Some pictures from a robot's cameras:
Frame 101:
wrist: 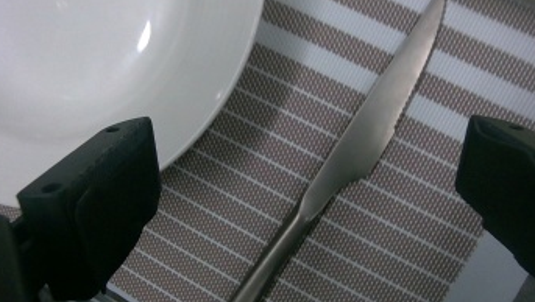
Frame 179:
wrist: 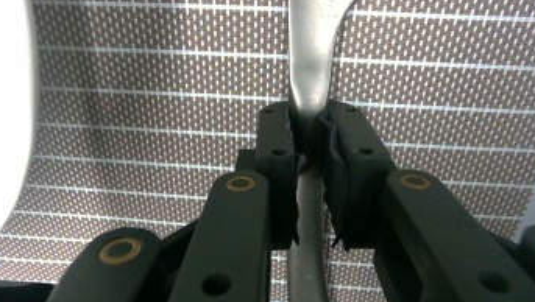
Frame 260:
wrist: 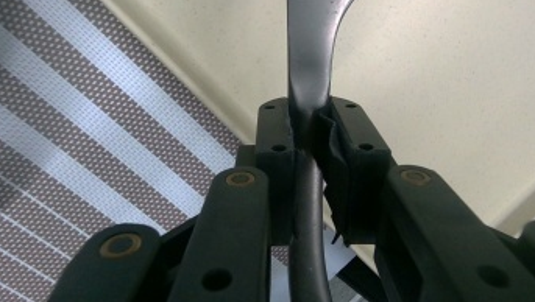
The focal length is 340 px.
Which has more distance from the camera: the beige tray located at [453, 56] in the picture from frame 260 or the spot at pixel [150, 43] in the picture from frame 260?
beige tray located at [453, 56] in the picture from frame 260
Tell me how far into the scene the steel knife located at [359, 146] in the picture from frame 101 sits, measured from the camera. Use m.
0.163
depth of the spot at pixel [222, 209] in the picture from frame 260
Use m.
0.066
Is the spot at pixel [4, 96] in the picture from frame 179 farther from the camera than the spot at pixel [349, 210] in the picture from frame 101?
No.
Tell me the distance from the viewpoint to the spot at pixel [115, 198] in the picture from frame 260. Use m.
0.147
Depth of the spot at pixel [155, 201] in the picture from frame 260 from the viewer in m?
0.150
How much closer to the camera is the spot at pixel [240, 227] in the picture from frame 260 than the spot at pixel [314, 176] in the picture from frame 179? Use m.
0.042
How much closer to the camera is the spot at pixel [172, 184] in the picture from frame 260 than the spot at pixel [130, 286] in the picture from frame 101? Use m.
0.043
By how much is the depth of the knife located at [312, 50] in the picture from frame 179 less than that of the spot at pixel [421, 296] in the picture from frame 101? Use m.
0.075
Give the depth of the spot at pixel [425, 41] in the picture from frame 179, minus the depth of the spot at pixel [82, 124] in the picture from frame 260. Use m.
-0.044
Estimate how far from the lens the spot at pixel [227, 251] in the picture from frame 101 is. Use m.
0.181
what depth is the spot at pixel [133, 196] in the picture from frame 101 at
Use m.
0.082
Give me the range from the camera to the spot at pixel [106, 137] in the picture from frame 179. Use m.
0.118
